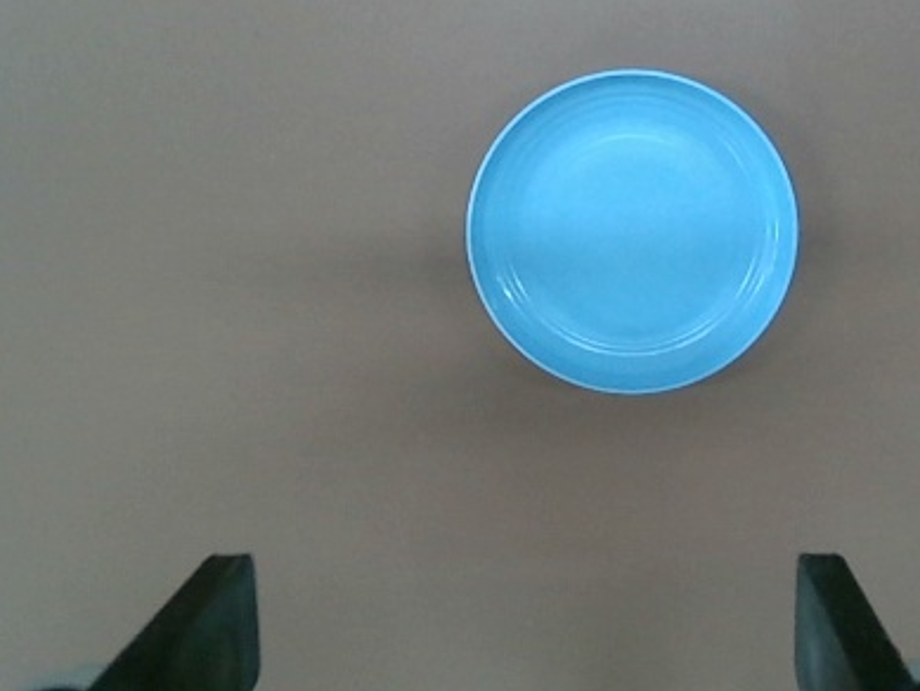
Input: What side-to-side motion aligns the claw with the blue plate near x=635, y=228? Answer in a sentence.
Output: Taken left-right from the claw, the blue plate near x=635, y=228 is located 3.9 centimeters to the right.
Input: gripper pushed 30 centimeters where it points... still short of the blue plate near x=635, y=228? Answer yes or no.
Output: yes
